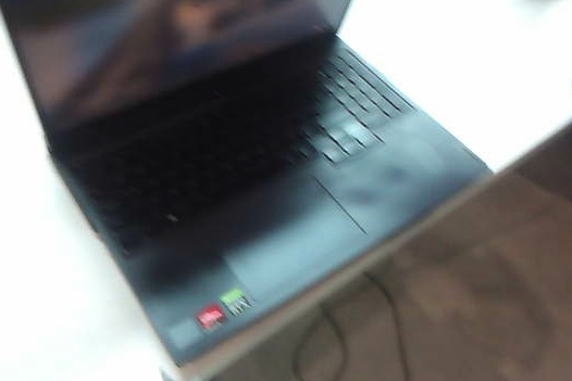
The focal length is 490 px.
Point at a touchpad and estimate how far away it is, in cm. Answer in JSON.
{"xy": [293, 236], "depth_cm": 42.5}
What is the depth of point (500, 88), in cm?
58.9
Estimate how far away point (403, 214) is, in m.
0.448
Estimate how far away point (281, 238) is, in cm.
42.2
